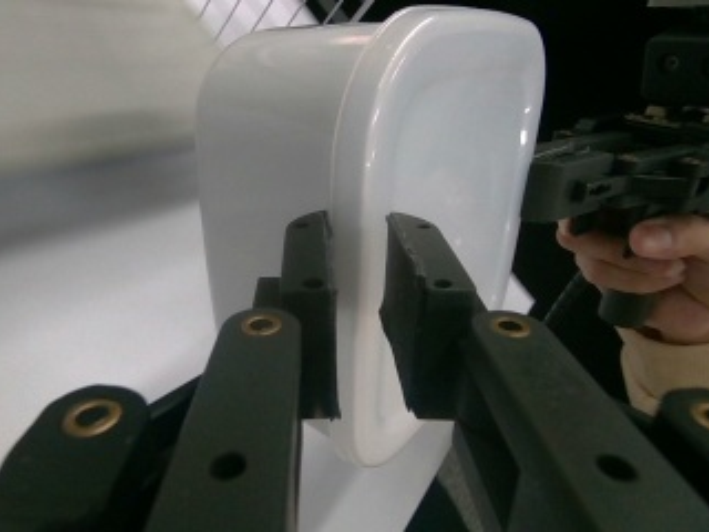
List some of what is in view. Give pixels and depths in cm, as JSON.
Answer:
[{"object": "white container", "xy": [377, 209], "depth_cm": 11.6}]

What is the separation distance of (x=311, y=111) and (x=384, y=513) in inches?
10.43

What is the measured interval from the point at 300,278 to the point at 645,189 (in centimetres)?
17.0

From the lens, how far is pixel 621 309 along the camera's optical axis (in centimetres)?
26.5

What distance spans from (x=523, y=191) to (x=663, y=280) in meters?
0.107

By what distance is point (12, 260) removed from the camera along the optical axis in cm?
23.2

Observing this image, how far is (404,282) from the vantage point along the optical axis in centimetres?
9.2

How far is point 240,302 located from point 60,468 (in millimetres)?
117

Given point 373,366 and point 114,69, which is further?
point 114,69

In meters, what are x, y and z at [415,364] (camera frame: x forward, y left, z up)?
(0.085, -0.011, -0.017)

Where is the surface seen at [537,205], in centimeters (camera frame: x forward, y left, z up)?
(19.3, -7.1, 2.4)

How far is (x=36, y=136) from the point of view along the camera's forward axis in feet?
0.877

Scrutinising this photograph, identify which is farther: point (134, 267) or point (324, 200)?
point (134, 267)

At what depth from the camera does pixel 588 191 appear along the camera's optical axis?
192 mm

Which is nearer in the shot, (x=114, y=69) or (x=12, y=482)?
(x=12, y=482)

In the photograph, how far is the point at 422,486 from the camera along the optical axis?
0.334m

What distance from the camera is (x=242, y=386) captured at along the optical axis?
60 mm

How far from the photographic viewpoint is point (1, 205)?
0.792 ft
